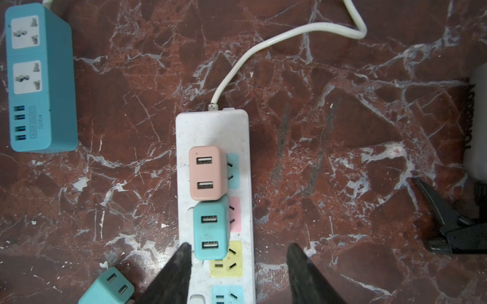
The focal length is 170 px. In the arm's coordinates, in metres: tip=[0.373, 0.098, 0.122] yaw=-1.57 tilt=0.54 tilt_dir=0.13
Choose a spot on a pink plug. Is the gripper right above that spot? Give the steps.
Pink plug: pixel (206, 173)
Where the gripper would land: (241, 210)
Error right in the picture ≈ -0.025 m
Error up in the picture ≈ 0.038 m
Picture right, in the arm's axes = (cos(yaw), sin(yaw)) = (cos(-1.57), sin(-1.57)) = (0.001, -1.000)
Picture up, in the arm's axes = (-sin(yaw), cos(yaw)) = (1.000, 0.001)
Move = error right * picture right + error up * picture up = -0.025 * (0.001, -1.000) + 0.038 * (1.000, 0.001) = (0.038, 0.025) m
Goal = tip + move = (0.373, 0.098) + (0.038, 0.025) = (0.411, 0.123) m
Length of the move = sqrt(0.038^2 + 0.025^2) = 0.045 m
Lined up (within 0.02 m)? 0.045 >= 0.02, so no
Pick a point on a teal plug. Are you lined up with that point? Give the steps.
Teal plug: pixel (210, 229)
Where the gripper would land: (241, 210)
Error right in the picture ≈ -0.021 m
Error up in the picture ≈ -0.002 m
Picture right, in the arm's axes = (cos(yaw), sin(yaw)) = (cos(-1.57), sin(-1.57)) = (0.001, -1.000)
Picture up, in the arm's axes = (-sin(yaw), cos(yaw)) = (1.000, 0.001)
Move = error right * picture right + error up * picture up = -0.021 * (0.001, -1.000) + (-0.002) * (1.000, 0.001) = (-0.002, 0.021) m
Goal = tip + move = (0.373, 0.098) + (-0.002, 0.021) = (0.371, 0.119) m
Length of the move = sqrt((-0.002)^2 + 0.021^2) = 0.021 m
Lined up (within 0.02 m)? 0.021 >= 0.02, so no
